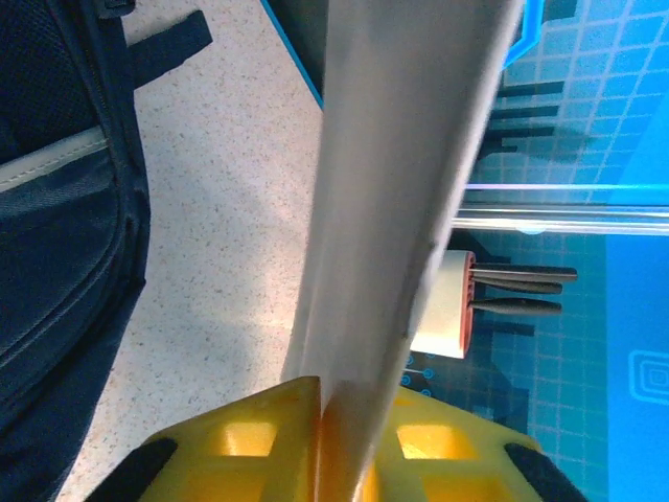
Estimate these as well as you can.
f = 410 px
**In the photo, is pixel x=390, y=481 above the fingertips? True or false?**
false

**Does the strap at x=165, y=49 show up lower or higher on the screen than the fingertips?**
higher

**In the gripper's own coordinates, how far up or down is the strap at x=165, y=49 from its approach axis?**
up: 7.0cm

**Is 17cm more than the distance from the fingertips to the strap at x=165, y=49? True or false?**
false

